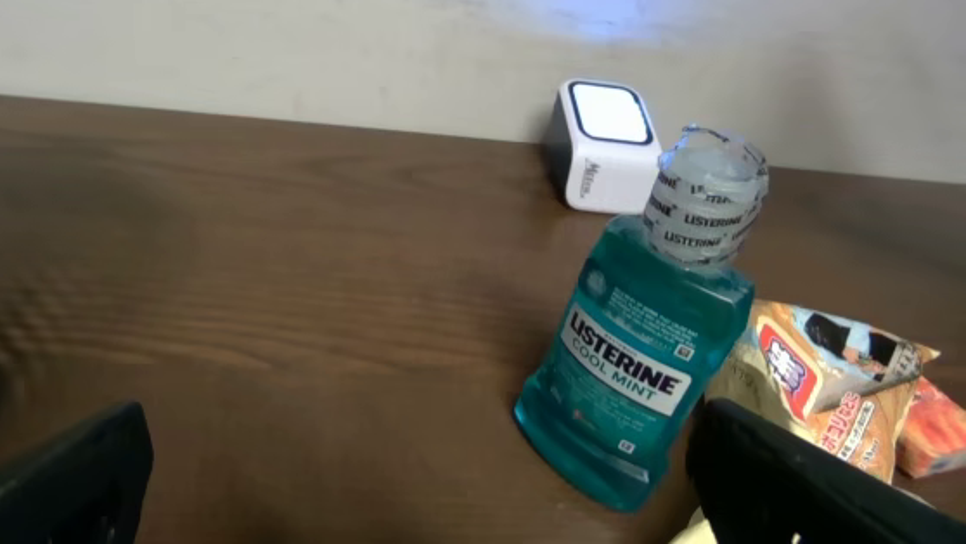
In image terms, is the Listerine mouthwash bottle at column 651, row 326 left of the end effector?
[A] Yes [B] No
B
how far forward along the tool axis is the Listerine mouthwash bottle at column 651, row 326 relative to the finger tips
[A] 4.5 in [B] 0.9 in [C] 2.1 in
A
